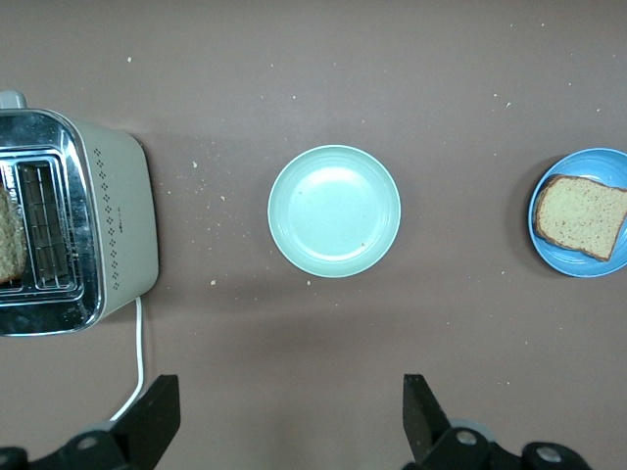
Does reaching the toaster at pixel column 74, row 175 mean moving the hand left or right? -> left
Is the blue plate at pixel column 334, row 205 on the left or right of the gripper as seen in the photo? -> right
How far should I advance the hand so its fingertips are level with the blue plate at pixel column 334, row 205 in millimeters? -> 427
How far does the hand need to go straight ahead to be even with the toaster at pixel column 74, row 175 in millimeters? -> 244
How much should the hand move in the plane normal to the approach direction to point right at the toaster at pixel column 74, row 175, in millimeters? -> left: 246 / up: 108
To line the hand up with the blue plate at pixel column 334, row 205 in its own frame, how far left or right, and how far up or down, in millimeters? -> right: 37 / up: 77
